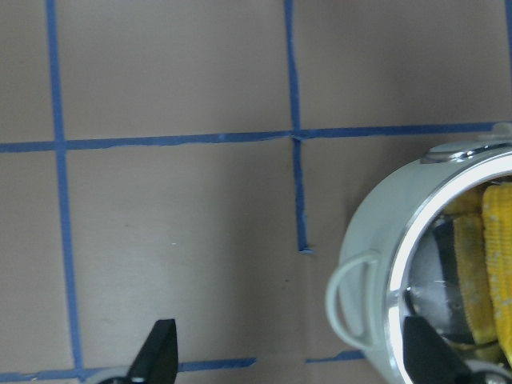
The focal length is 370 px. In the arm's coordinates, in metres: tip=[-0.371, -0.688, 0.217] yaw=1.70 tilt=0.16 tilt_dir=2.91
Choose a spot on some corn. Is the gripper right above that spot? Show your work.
Corn: at (497, 207)
Where the gripper would land: (259, 256)
Gap right in the image ≈ 0.201 m
Gap up in the image ≈ 0.049 m
Image right, in the arm's axes = (cos(yaw), sin(yaw)) = (cos(1.70), sin(1.70)) = (-0.129, 0.992)
Image up, in the arm's axes = (-sin(yaw), cos(yaw)) = (-0.992, -0.129)
Move = gap right · image right + gap up · image up = 0.201 · (-0.129, 0.992) + 0.049 · (-0.992, -0.129) = (-0.075, 0.193) m
Goal = tip + move = (-0.371, -0.688) + (-0.075, 0.193) = (-0.446, -0.495) m
Length of the move = √((-0.075)² + 0.193²) = 0.207 m
Lined up (within 0.02 m)? 0.207 ≥ 0.02, so no
